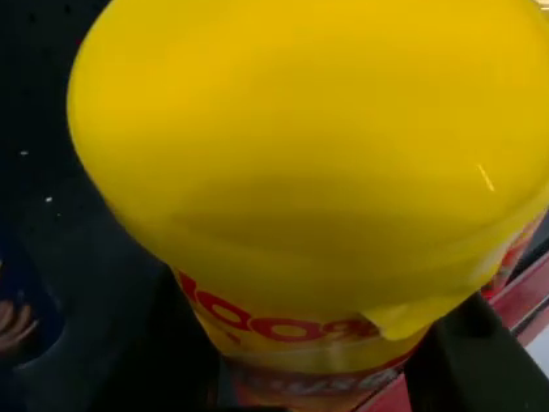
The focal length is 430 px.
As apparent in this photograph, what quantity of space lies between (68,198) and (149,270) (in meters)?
0.127

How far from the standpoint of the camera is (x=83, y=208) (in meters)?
0.440

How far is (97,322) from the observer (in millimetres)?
336

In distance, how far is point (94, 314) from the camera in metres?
0.342

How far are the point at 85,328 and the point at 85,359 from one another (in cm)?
2.8

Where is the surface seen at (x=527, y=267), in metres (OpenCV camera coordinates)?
(0.211, 0.051, 0.354)

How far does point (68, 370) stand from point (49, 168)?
19.5 centimetres

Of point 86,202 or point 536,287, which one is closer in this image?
point 536,287

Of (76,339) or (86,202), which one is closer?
(76,339)

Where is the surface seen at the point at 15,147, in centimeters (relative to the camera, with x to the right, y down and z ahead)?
(-23.1, -5.2, 37.8)

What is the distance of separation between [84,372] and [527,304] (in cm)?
35.1

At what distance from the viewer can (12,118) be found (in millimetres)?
365

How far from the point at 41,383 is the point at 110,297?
0.082 metres

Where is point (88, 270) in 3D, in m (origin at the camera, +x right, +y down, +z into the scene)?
(-0.168, 0.058, 0.380)

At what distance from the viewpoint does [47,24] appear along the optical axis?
343mm

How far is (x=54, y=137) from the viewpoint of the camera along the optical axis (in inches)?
15.43

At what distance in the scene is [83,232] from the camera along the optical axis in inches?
16.50

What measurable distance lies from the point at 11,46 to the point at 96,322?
0.751ft

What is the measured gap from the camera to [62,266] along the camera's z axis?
38.5 centimetres

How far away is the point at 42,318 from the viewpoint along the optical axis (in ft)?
0.990
